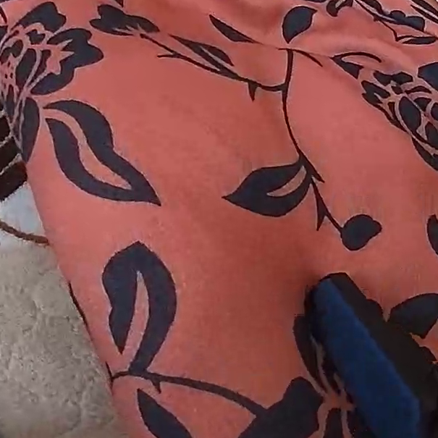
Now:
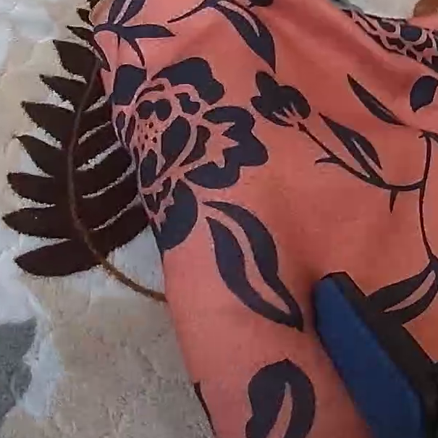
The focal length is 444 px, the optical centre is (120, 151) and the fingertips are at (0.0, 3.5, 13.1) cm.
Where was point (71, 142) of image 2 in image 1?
out of view
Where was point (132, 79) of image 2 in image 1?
out of view
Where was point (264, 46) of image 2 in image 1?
out of view
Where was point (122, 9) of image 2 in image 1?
out of view
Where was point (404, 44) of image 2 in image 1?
out of view
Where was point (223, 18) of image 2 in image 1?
out of view
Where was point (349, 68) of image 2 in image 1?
[211, 9]
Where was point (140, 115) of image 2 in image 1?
[2, 61]
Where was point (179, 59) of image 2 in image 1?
[32, 8]
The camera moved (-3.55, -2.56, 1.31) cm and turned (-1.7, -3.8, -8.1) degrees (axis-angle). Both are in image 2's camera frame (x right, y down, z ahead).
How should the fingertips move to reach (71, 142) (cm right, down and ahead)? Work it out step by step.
Same point in image 1: out of view, so can't triangulate
Depth by eye ≈ 18.1 cm
Right of the camera = (x − centre x) × depth ÷ focal length = (71 − 120) × 18.1 ÷ 444 = -2.0 cm
Down from the camera = (y − centre y) × depth ÷ focal length = (142 − 151) × 18.1 ÷ 444 = -0.4 cm
Offset = (right, down, depth) − fingertips = (-2.0, -0.4, 18.1) − (0.0, 3.5, 13.1) = (-2.0, -3.9, 5.0) cm
Would closing now pinch that exact spot? no
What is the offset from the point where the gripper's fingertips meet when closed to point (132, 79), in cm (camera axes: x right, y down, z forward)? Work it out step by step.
Same point in image 1: out of view, so can't triangulate
Depth by eye ≈ 14.5 cm
Right of the camera = (x − centre x) × depth ÷ focal length = (132 − 120) × 14.5 ÷ 444 = 0.4 cm
Down from the camera = (y − centre y) × depth ÷ focal length = (79 − 151) × 14.5 ÷ 444 = -2.4 cm
Offset = (right, down, depth) − fingertips = (0.4, -2.4, 14.5) − (0.0, 3.5, 13.1) = (0.4, -5.9, 1.4) cm
Would closing now pinch that exact spot? no
